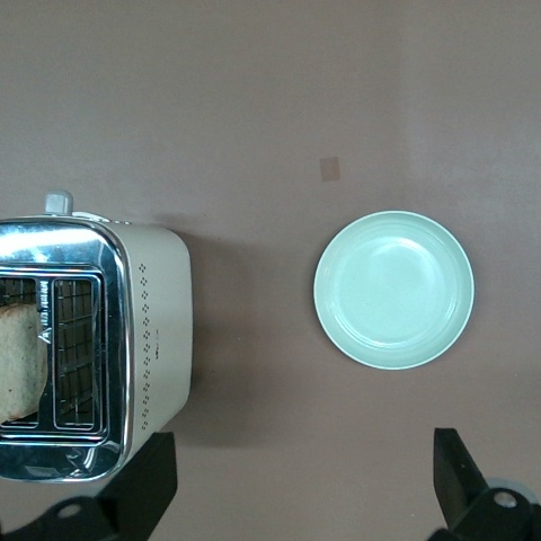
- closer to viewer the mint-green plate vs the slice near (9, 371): slice
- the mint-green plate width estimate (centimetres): 20.0
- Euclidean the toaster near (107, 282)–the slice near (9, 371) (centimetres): 11.7
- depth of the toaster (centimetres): 38.9
